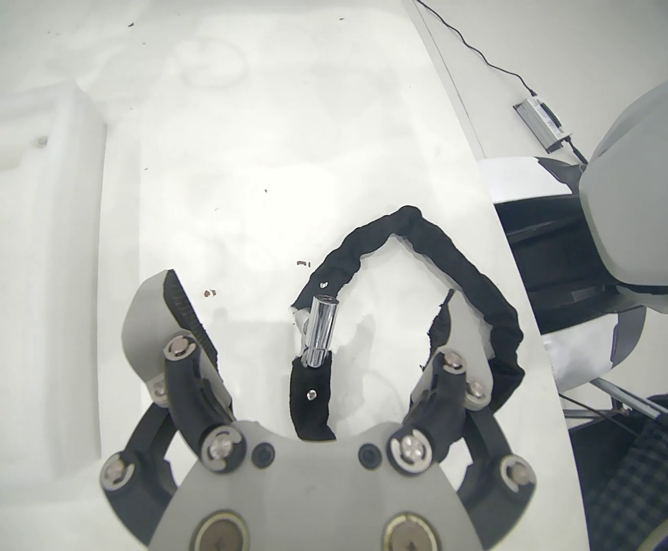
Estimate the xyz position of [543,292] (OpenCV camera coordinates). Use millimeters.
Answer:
(528, 30, 564)

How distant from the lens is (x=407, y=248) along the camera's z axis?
0.23 m

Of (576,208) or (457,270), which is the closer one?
(457,270)

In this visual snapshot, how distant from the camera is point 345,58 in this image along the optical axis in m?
0.28

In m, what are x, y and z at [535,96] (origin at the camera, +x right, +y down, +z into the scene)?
(1.021, -0.871, 1.084)

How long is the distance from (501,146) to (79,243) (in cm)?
145.2

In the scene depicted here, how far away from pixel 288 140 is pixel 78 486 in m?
0.33

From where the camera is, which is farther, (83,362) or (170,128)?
(170,128)

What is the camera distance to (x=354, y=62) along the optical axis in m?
0.28

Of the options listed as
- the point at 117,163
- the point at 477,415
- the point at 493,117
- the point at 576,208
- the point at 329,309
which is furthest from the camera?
the point at 493,117

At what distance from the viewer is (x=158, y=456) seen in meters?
0.07

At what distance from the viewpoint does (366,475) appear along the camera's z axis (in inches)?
2.08

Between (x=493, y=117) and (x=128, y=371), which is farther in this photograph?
(x=493, y=117)

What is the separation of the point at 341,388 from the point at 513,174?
0.72 meters

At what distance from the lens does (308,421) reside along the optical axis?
16.9cm

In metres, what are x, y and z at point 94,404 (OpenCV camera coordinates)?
(-0.166, 0.092, 0.173)

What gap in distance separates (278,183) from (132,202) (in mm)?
131

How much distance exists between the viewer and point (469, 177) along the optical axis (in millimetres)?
261

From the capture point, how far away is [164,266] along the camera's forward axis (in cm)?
20.5

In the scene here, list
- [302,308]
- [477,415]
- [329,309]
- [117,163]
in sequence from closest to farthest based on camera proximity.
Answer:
[477,415] < [329,309] < [302,308] < [117,163]

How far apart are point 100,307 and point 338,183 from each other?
230 millimetres

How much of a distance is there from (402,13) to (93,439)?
573 millimetres

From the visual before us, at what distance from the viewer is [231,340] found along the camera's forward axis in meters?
0.20
